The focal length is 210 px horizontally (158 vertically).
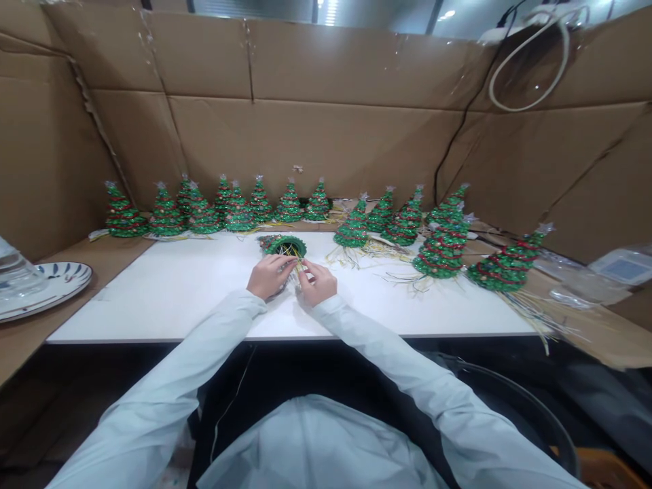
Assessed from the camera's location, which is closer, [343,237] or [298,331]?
[298,331]

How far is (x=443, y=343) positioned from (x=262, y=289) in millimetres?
951

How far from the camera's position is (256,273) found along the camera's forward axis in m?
0.38

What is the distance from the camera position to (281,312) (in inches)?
15.00

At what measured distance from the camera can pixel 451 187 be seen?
0.89 meters

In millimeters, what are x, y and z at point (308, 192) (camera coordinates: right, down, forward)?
(-68, -257, 788)

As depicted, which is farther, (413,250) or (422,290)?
(413,250)

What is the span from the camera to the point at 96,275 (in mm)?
406

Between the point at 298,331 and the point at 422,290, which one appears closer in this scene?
the point at 298,331

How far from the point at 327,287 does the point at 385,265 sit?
9.95 inches

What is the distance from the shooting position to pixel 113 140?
1.830ft

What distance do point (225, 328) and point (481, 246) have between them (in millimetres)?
771

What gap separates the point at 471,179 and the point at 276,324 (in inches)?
34.43

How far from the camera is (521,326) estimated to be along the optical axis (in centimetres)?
44.0

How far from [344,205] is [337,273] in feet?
2.05

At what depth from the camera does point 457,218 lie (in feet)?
1.87

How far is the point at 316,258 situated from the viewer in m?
0.56

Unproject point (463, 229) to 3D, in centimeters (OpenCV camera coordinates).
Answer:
(28.7, -4.4, 49.6)

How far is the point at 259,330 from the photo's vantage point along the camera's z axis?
0.34 meters

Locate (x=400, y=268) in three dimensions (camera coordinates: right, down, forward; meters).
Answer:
(0.183, 0.080, 0.565)

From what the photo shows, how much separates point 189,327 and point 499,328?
1.789ft
